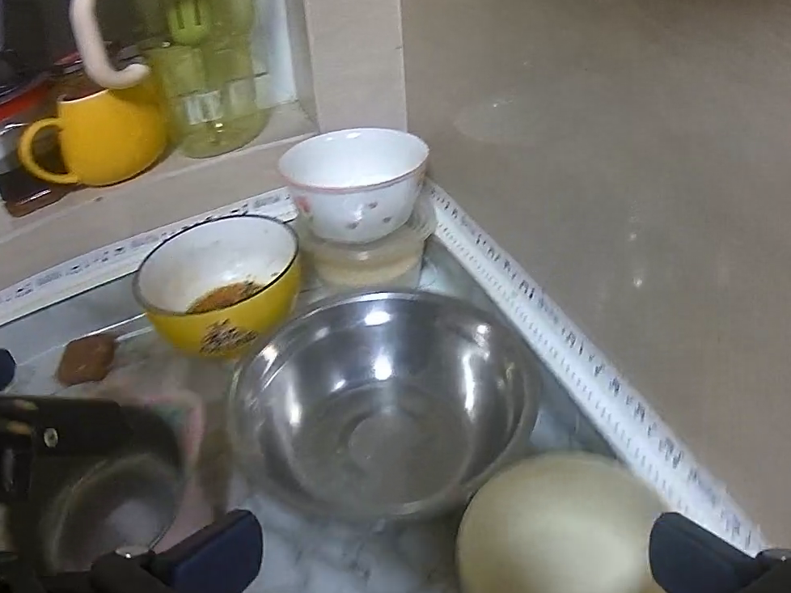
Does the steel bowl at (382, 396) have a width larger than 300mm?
no

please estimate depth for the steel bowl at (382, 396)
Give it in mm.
Somewhere near 417mm.

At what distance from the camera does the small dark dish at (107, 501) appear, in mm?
About 309mm from the camera.

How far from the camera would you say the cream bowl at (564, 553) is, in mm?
Somewhere near 328mm.

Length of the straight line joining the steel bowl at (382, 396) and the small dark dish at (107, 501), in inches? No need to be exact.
That's roughly 8in.

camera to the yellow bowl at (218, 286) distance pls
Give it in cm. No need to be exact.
The camera is 48cm from the yellow bowl at (218, 286).

